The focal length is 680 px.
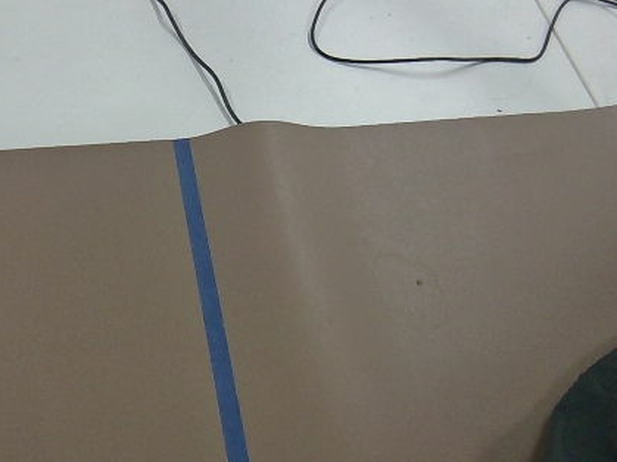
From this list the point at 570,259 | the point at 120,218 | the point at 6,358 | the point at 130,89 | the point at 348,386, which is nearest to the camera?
the point at 6,358

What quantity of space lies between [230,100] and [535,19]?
1.115 ft

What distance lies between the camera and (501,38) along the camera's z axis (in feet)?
2.28

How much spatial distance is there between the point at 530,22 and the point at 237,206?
0.46 m

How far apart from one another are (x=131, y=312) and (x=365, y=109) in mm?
332

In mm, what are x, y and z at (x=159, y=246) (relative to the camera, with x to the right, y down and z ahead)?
(-82, 9, 374)

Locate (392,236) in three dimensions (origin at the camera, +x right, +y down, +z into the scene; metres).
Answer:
(0.049, 0.003, 0.408)

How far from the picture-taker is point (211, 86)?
58.9 cm

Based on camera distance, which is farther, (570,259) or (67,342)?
(570,259)

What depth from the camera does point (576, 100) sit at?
0.67m

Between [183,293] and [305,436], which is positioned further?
[183,293]

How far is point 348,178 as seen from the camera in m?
0.42

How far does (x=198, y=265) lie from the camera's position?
1.220 feet

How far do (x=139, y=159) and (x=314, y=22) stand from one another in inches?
12.44

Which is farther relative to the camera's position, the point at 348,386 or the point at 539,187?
the point at 539,187

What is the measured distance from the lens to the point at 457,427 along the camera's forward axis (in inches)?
13.89

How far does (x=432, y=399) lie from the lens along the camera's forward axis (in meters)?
0.36

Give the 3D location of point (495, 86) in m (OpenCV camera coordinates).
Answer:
(0.173, -0.135, 0.658)

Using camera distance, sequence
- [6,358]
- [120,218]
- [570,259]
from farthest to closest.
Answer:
1. [570,259]
2. [120,218]
3. [6,358]

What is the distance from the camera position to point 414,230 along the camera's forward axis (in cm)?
41.4

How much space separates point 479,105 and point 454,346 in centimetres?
32.7

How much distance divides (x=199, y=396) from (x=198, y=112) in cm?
30.1

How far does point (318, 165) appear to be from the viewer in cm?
42.6
